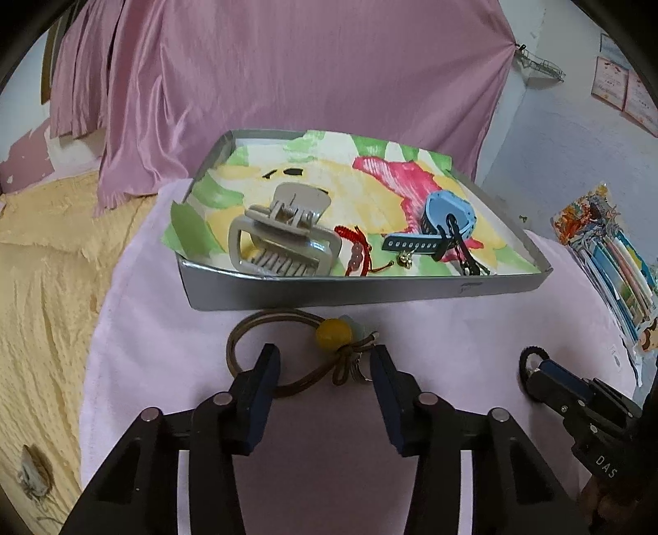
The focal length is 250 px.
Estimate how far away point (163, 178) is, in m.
0.54
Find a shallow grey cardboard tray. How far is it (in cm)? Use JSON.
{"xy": [211, 288], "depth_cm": 11.7}
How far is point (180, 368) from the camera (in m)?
0.11
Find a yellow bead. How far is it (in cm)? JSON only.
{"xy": [332, 335], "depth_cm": 11.8}
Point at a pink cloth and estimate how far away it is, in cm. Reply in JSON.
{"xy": [325, 468], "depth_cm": 9.3}
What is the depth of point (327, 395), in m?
0.12
